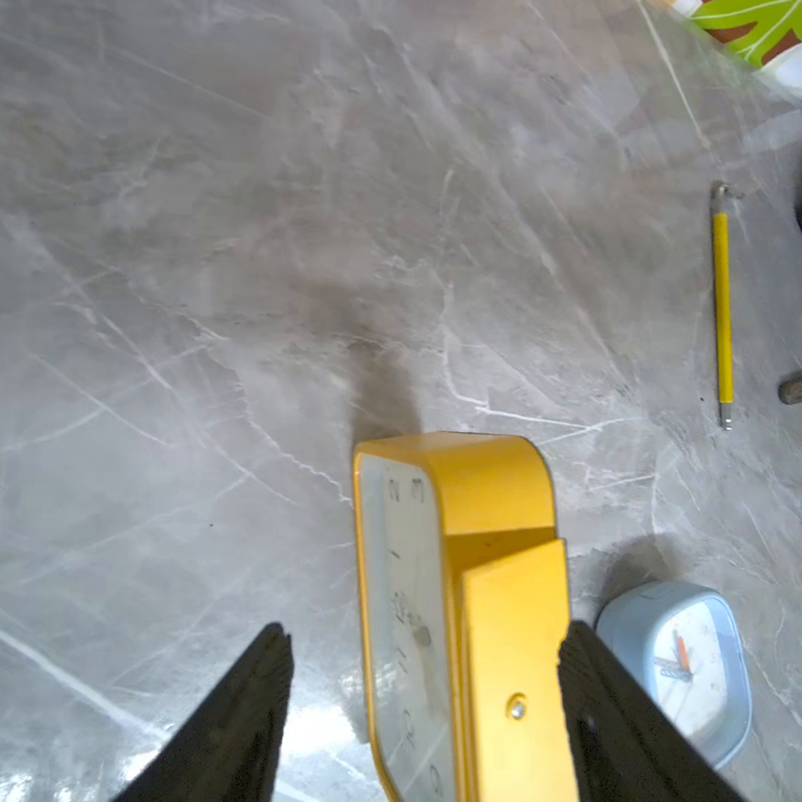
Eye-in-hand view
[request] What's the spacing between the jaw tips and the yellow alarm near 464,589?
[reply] 3.5 cm.
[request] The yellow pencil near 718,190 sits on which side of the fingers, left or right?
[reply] Right.
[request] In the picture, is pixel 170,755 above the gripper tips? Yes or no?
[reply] No.
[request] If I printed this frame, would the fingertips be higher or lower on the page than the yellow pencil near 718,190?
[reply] Lower.
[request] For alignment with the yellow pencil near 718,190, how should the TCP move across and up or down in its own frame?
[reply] Right by 23.7 cm / up by 6.4 cm.
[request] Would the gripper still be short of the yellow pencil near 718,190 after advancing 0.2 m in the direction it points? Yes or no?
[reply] Yes.
